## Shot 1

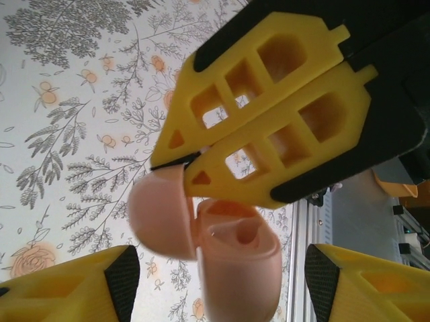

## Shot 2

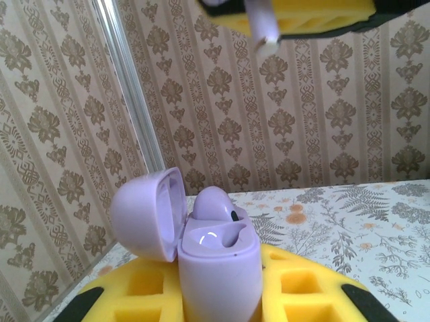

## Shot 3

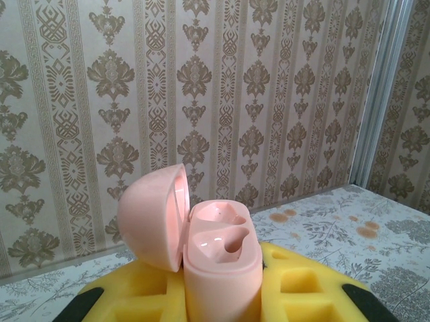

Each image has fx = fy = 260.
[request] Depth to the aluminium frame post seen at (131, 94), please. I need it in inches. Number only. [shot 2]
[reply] 29.1
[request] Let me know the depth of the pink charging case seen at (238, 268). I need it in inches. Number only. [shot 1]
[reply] 2.8
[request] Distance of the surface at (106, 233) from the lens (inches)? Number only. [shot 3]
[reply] 18.8
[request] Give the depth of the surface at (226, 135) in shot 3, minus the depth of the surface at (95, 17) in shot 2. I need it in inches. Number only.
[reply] -4.6
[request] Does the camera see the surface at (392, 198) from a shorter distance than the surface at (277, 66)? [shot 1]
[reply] No
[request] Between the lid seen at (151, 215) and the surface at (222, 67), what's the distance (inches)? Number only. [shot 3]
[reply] 18.6
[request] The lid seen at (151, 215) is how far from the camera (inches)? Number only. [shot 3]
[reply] 2.3
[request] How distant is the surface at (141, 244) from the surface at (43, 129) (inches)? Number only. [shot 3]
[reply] 15.8
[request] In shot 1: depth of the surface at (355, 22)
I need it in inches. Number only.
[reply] 2.3
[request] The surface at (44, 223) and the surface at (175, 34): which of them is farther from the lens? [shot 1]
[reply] surface at (175, 34)
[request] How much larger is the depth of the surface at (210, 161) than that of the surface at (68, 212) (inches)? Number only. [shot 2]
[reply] 9.4
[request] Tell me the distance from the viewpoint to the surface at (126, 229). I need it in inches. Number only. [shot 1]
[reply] 9.6
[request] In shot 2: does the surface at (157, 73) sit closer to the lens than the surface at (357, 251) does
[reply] No
